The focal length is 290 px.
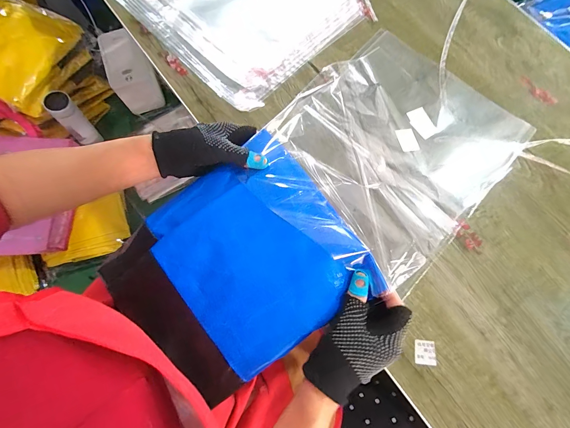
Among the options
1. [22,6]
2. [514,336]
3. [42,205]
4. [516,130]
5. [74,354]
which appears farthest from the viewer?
[22,6]

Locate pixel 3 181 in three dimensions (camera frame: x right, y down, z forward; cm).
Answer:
(-30.5, -3.5, 31.9)

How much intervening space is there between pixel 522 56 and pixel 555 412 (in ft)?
1.802

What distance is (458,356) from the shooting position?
15.42 inches

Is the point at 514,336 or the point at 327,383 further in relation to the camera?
the point at 514,336

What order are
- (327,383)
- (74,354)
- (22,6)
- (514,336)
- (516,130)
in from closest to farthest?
(74,354)
(327,383)
(514,336)
(516,130)
(22,6)

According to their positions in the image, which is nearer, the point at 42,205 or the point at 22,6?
the point at 42,205

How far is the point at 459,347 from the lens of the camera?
394 millimetres

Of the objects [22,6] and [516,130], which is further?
[22,6]

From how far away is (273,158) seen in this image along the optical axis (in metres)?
0.355

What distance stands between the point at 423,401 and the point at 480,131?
40.7 centimetres

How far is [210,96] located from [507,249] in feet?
1.696

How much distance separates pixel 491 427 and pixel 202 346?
1.226ft

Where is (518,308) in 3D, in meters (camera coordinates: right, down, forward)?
(0.321, 0.129, 0.404)

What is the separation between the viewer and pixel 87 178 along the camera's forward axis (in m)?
0.340

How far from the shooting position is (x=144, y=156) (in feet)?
1.120

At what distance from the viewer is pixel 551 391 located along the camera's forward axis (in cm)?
38.4

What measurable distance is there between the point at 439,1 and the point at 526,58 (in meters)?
0.183

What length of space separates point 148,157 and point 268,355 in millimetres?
259

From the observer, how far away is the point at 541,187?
448 millimetres

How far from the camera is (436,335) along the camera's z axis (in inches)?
15.67

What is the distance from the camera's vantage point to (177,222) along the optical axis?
343mm

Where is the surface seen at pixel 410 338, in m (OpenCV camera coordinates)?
(0.169, 0.169, 0.398)
